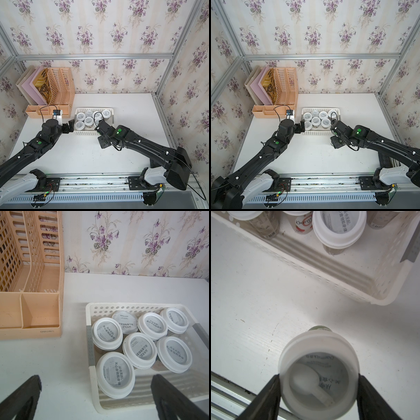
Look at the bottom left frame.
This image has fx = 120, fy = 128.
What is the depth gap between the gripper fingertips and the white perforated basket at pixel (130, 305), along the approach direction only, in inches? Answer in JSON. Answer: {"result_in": 9.1}
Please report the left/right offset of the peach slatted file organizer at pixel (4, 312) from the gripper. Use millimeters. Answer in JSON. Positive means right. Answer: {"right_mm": -233}
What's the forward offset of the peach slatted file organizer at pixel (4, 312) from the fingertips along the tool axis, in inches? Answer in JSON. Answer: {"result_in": 8.0}
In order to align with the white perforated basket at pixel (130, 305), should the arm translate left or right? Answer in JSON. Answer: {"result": "right"}
